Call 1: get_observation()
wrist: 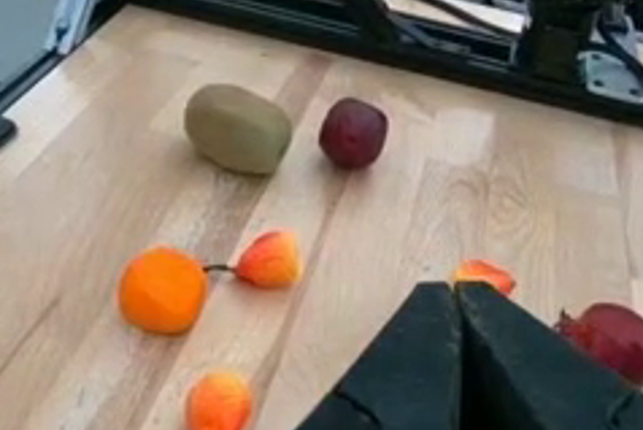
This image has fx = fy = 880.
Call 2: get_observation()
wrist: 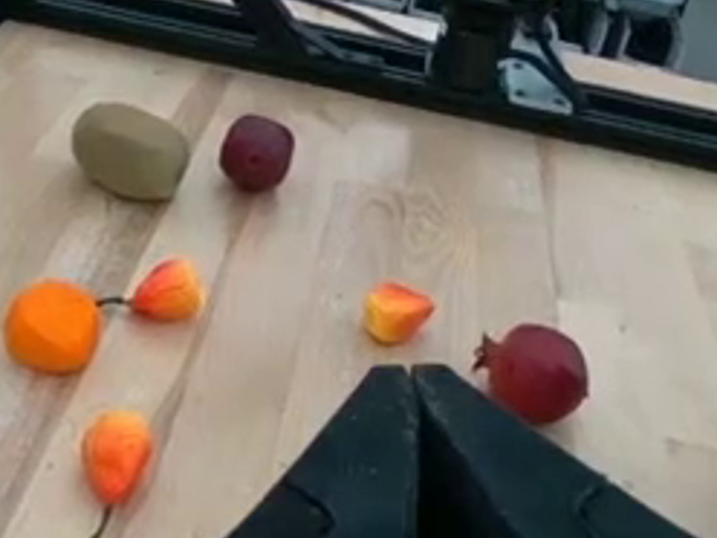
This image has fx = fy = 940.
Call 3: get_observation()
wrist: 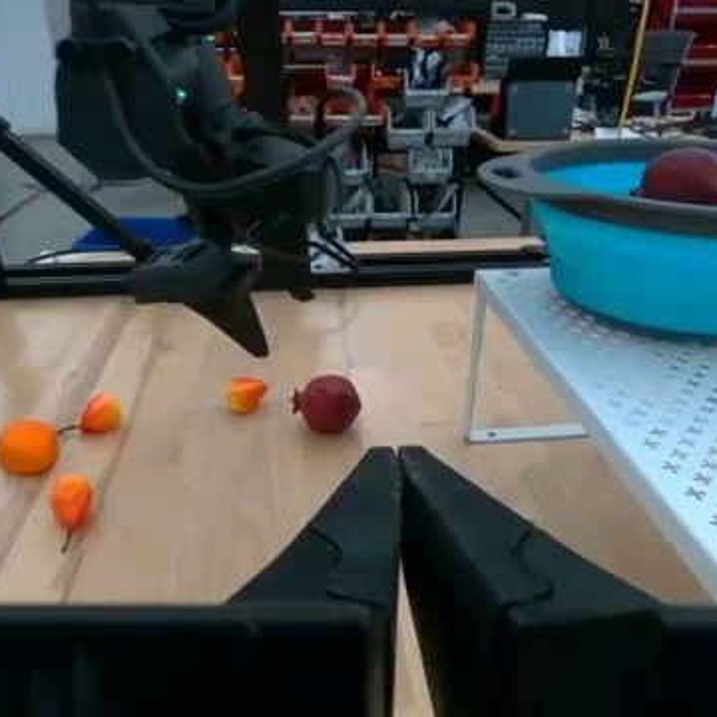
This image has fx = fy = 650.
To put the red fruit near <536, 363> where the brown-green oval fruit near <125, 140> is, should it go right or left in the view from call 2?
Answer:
Left.
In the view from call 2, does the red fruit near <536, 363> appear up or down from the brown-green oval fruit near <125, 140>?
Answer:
Down.
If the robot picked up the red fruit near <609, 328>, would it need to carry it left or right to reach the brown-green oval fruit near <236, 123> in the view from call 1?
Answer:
Left.
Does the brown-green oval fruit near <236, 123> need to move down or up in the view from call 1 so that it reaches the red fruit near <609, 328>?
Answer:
Down.
